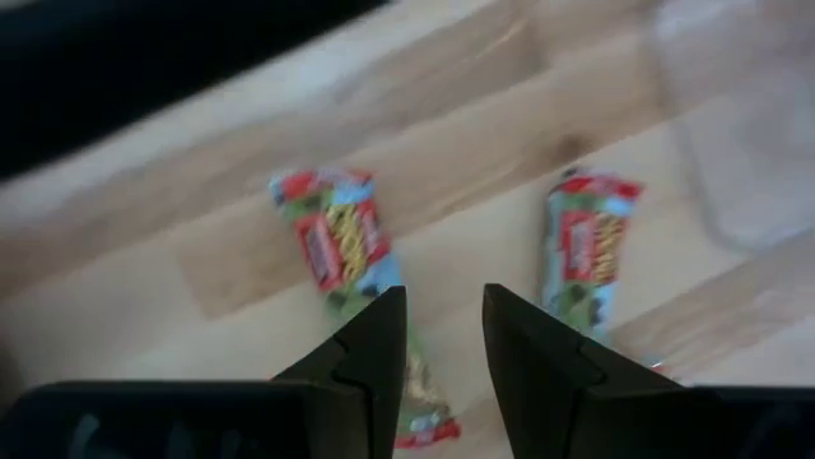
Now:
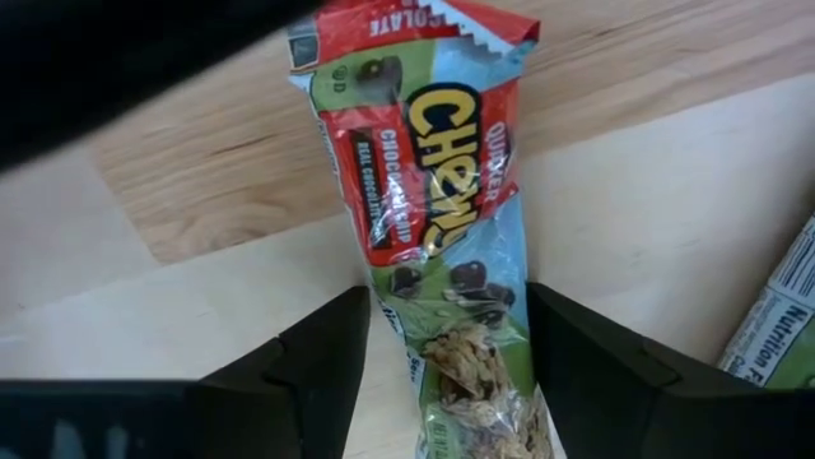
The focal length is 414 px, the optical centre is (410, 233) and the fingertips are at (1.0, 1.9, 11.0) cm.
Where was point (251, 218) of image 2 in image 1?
[262, 285]
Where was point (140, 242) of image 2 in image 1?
[198, 305]
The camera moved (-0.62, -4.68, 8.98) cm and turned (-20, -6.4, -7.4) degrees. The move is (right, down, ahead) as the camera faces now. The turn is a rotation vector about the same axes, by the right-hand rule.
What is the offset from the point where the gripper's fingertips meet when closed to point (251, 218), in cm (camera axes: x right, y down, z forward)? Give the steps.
Same point in image 1: (262, 285)
Lens distortion: small
Without the rotation = (262, 285) rotated by (20, 6.4, 7.4) degrees = (314, 123)
Parallax in y = 123 − 218 = -95 px
Pixels from centre = 123 − 233 = -110 px
Depth = (focal length × move down − pixels from centre × move ahead) ÷ parallax = (414 × (-4.68) − (-110) × 8.98) ÷ (-95) = (-1937.52 − (-987.8)) ÷ (-95) = -949.72 ÷ (-95) = 10.0 cm
Right of the camera = (x − centre x) × depth ÷ focal length = (251 − 410) × 10.0 ÷ 414 = -3.8 cm
Down from the camera = (y − centre y) × depth ÷ focal length = (218 − 233) × 10.0 ÷ 414 = -0.4 cm
Offset = (right, down, depth) − fingertips = (-3.8, -0.4, 10.0) − (1.0, 1.9, 11.0) = (-4.8, -2.3, -1.0) cm
Between the fingers? no
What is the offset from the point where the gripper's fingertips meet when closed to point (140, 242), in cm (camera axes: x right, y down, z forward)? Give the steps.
Same point in image 1: (198, 305)
Lens distortion: small
Without the rotation = (198, 305) rotated by (20, 6.4, 7.4) degrees = (254, 135)
Parallax in x = 254 − 140 = 114 px
Pixels from centre = 254 − 410 = -156 px
Depth = (focal length × move right − pixels from centre × move ahead) ÷ parallax = (414 × (-0.62) − (-156) × 8.98) ÷ 114 = (-256.68 − (-1400.88)) ÷ 114 = 1144.2 ÷ 114 = 10.0 cm
Right of the camera = (x − centre x) × depth ÷ focal length = (140 − 410) × 10.0 ÷ 414 = -6.5 cm
Down from the camera = (y − centre y) × depth ÷ focal length = (242 − 233) × 10.0 ÷ 414 = 0.2 cm
Offset = (right, down, depth) − fingertips = (-6.5, 0.2, 10.0) − (1.0, 1.9, 11.0) = (-7.5, -1.7, -1.0) cm
Between the fingers? no
